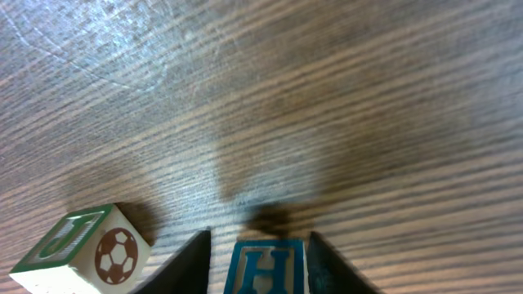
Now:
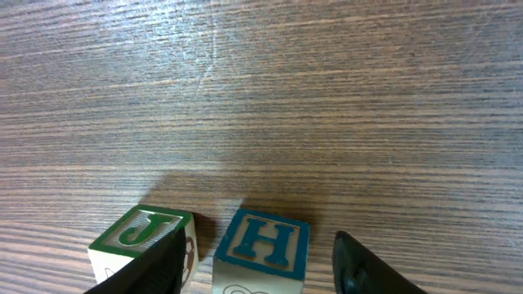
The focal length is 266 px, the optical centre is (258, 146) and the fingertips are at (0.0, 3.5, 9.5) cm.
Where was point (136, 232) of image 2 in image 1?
[57, 241]
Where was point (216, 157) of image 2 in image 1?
[98, 140]
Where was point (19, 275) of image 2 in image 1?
out of view
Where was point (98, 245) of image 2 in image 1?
[21, 266]
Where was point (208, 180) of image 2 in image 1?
[107, 167]
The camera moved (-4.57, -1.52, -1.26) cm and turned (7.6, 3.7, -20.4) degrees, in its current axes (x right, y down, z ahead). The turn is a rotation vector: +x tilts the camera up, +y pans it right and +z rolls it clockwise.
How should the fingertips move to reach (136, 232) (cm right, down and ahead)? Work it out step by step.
In image 1: (57, 241)
Lens distortion: small
With the camera's turn undone = (57, 241) rotated by (-7.6, -3.7, 20.4) degrees = (-10, 200)
Shift in x = -10 - 136 = -146 px
Pixels from centre = -10 - 258 = -268 px
Depth = (focal length * move right - pixels from centre * move ahead) / shift = (266 * (-4.57) - (-268) * (-1.26)) / (-146) = (-1215.62 - 337.68) / (-146) = -1553.3 / (-146) = 10.6 cm
Right of the camera = (x - centre x) * depth / focal length = (136 - 258) * 10.6 / 266 = -4.9 cm
Down from the camera = (y - centre y) * depth / focal length = (232 - 146) * 10.6 / 266 = 3.4 cm
From the fingertips = (right, down, depth) - fingertips = (-4.9, 3.4, 10.6) - (0.0, 3.5, 9.5) = (-4.9, -0.1, 1.1) cm
If I closed now, would that point be between the fingertips? maybe
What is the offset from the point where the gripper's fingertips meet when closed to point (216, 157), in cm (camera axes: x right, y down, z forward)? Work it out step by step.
In image 1: (98, 140)
Lens distortion: small
With the camera's turn undone = (98, 140) rotated by (-7.6, -3.7, 20.4) degrees = (82, 115)
Shift in x = 82 - 216 = -134 px
Pixels from centre = 82 - 258 = -176 px
Depth = (focal length * move right - pixels from centre * move ahead) / shift = (266 * (-4.57) - (-176) * (-1.26)) / (-134) = (-1215.62 - 221.76) / (-134) = -1437.38 / (-134) = 10.7 cm
Right of the camera = (x - centre x) * depth / focal length = (216 - 258) * 10.7 / 266 = -1.7 cm
Down from the camera = (y - centre y) * depth / focal length = (157 - 146) * 10.7 / 266 = 0.4 cm
From the fingertips = (right, down, depth) - fingertips = (-1.7, 0.4, 10.7) - (0.0, 3.5, 9.5) = (-1.7, -3.1, 1.2) cm
If I closed now, would that point be between the fingertips? no
